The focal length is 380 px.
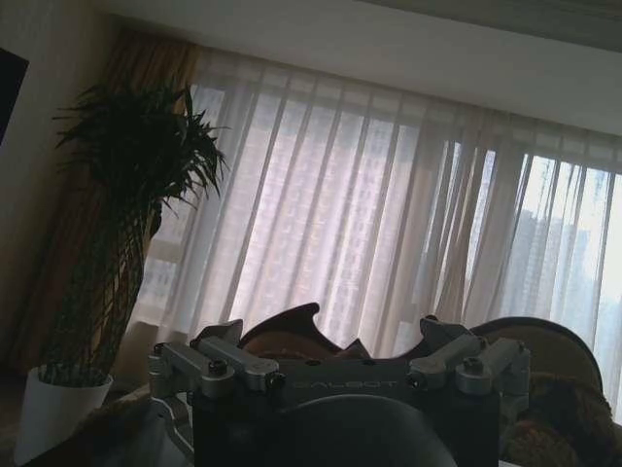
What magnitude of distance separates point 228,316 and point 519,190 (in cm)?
199.9

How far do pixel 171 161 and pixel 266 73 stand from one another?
118.7 centimetres

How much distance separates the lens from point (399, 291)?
235.8cm

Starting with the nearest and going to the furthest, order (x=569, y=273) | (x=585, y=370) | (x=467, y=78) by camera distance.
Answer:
(x=585, y=370)
(x=467, y=78)
(x=569, y=273)

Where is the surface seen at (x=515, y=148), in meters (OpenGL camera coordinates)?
(1.313, 0.586, -2.471)

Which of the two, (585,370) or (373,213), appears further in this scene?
(373,213)

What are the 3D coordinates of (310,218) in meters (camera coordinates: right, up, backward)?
(-0.018, 0.128, -2.429)

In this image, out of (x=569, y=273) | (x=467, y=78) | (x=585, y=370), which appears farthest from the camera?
(x=569, y=273)

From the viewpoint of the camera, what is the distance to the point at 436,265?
237.1 centimetres

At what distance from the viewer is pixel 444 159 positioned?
8.047 ft

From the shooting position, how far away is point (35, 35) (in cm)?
188.9

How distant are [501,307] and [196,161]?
6.494 feet

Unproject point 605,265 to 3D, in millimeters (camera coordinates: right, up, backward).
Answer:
(1805, -163, -2344)

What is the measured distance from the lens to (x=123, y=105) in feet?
5.338

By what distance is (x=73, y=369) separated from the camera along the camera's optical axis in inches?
66.46

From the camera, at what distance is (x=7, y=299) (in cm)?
214.7

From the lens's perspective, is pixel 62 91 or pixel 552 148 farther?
pixel 552 148

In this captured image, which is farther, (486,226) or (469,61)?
(486,226)

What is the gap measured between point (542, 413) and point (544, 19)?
5.193 ft

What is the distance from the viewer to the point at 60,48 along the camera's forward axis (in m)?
2.057

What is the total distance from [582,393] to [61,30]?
2.982m

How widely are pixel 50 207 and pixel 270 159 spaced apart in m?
1.362

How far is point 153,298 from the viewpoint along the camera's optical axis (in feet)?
7.932
